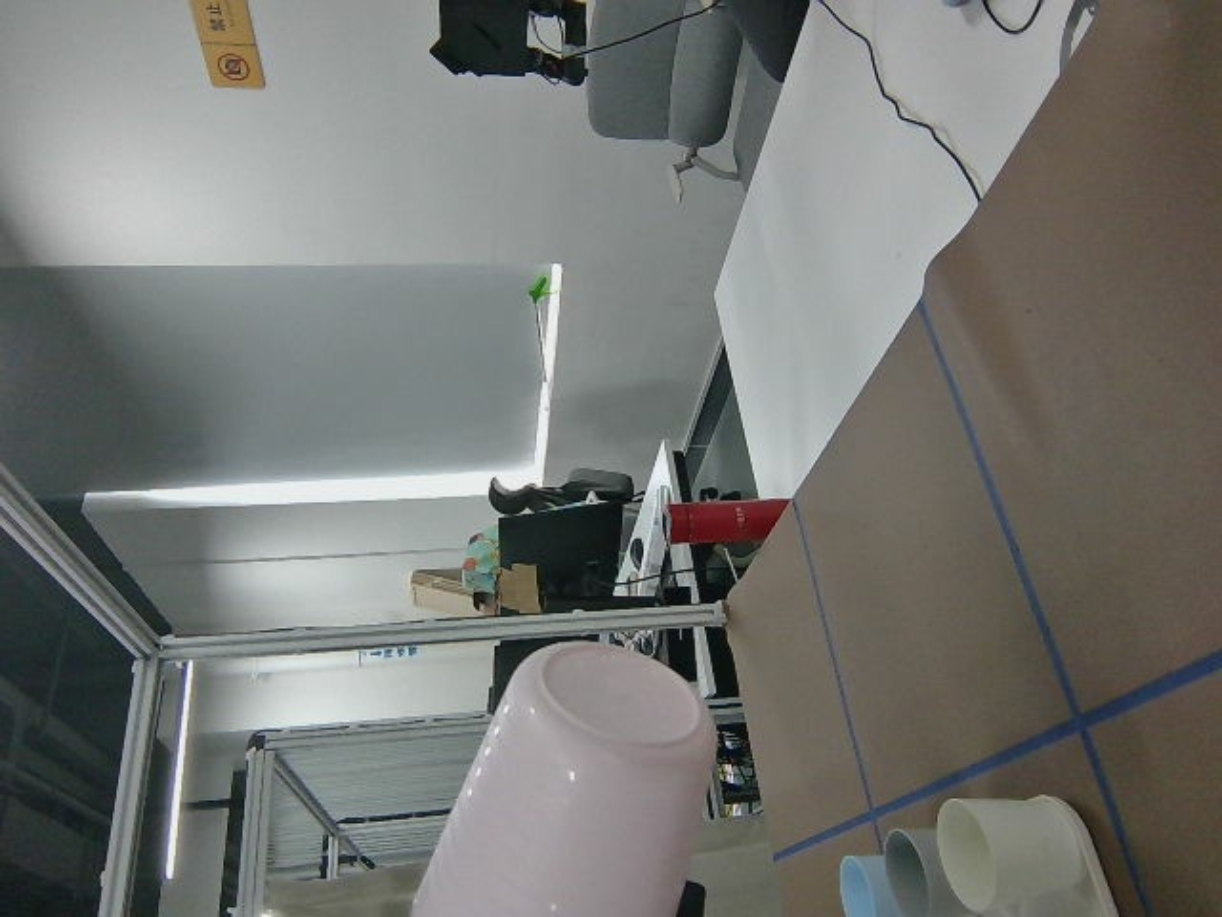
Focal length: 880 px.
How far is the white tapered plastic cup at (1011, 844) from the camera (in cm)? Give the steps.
True size ≈ 9.5 cm
Opposite edges: (944, 861), (1072, 829)
Size in pixels = √((1072 - 944)² + (861 - 829)²) = 132 px
Depth = focal length × true size / size in pixels = 880 × 9.5 / 132 = 63.3 cm
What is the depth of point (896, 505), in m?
0.900
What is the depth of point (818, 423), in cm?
134.5
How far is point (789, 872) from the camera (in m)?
1.249
